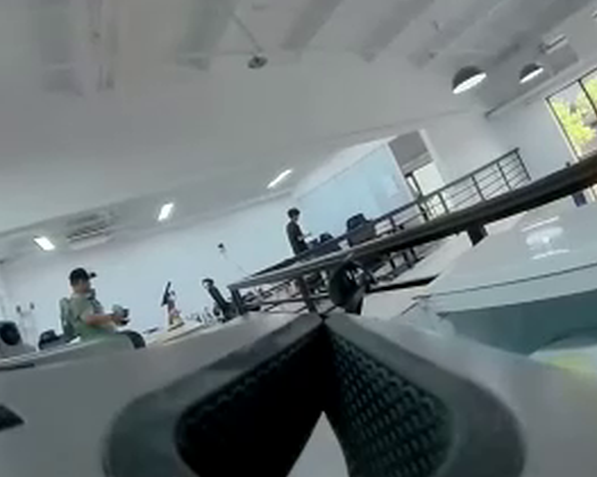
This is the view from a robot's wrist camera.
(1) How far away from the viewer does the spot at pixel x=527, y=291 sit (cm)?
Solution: 39.6 cm
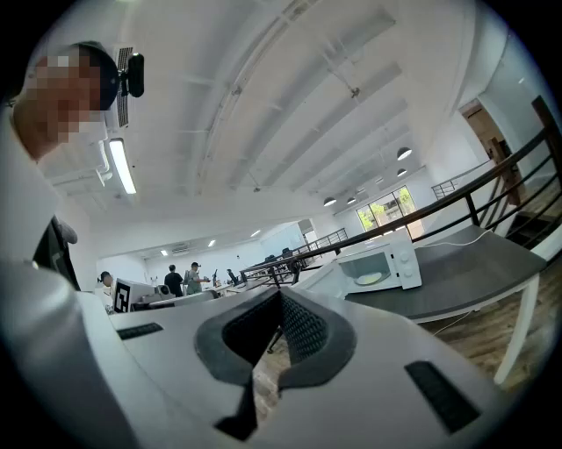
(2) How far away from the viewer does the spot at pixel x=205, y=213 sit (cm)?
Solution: 383.6 cm
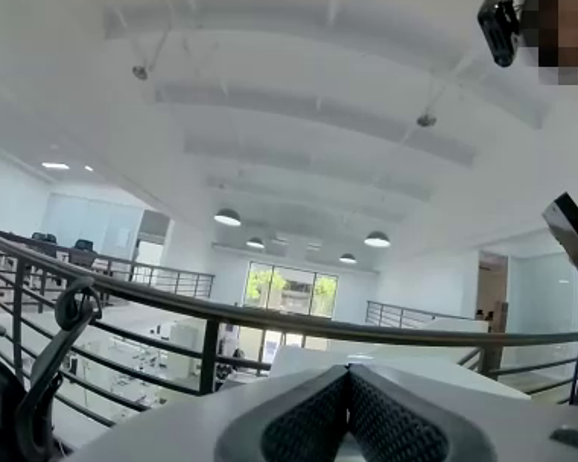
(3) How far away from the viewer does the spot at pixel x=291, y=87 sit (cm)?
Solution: 337.6 cm
